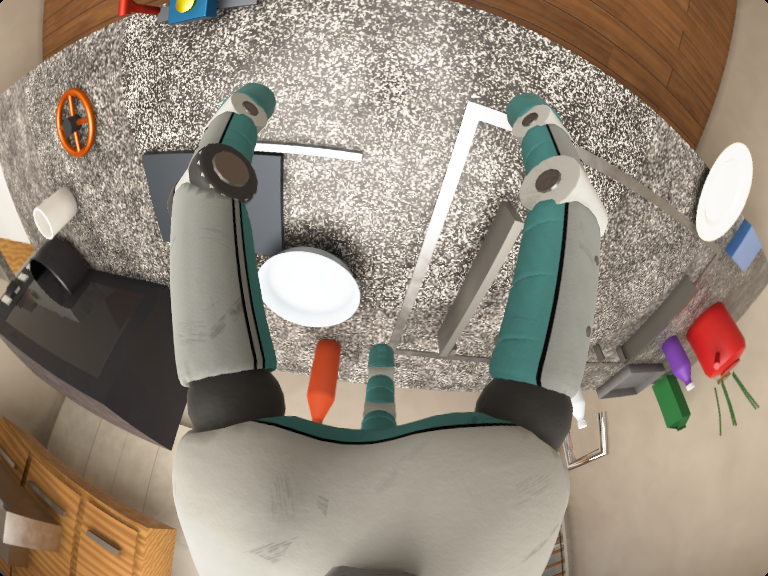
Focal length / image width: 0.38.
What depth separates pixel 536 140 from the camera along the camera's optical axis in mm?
65

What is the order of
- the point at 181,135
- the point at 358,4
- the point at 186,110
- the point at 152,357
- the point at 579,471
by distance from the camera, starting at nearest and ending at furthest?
the point at 358,4, the point at 186,110, the point at 181,135, the point at 152,357, the point at 579,471

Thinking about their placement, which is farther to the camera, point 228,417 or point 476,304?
point 476,304

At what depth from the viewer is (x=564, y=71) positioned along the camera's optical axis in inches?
9.71

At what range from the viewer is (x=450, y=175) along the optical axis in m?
0.368

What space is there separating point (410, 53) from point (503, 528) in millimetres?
385

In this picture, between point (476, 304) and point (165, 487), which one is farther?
point (165, 487)

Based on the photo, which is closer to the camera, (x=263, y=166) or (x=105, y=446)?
(x=263, y=166)

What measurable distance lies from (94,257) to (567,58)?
1.047 m

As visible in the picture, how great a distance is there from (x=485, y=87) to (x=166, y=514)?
2317 mm

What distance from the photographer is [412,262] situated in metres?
0.485

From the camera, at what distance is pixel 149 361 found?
0.476 m

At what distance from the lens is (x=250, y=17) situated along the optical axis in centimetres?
21.3

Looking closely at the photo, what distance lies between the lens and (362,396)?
206.5 cm

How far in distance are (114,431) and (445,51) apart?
257.9 centimetres

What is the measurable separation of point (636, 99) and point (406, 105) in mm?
358

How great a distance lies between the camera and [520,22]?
0.720m

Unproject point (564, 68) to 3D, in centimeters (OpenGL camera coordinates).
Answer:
(23.4, 28.5, -24.4)

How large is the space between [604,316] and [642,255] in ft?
0.652

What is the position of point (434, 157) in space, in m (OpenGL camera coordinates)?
(0.068, 0.175, -0.356)

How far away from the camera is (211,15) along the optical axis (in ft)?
0.597

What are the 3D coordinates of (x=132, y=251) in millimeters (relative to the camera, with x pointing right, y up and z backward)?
(-564, 82, -469)

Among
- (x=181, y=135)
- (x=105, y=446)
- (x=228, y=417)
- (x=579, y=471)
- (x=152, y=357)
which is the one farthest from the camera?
(x=579, y=471)
